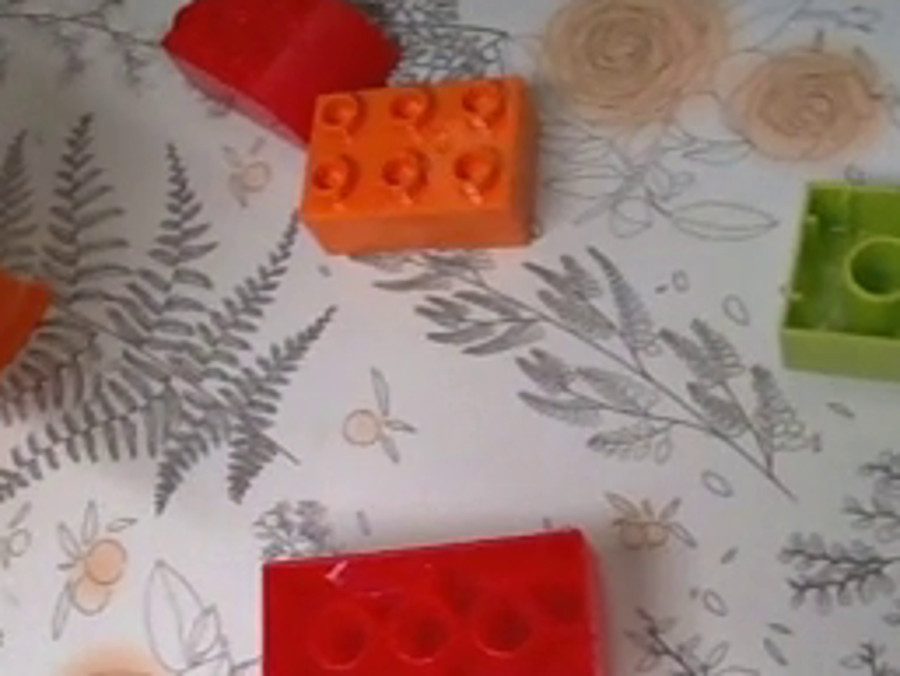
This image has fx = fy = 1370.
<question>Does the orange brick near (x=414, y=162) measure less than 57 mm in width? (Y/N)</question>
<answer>Y.</answer>
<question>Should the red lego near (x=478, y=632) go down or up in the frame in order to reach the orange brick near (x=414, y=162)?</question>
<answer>Up.</answer>
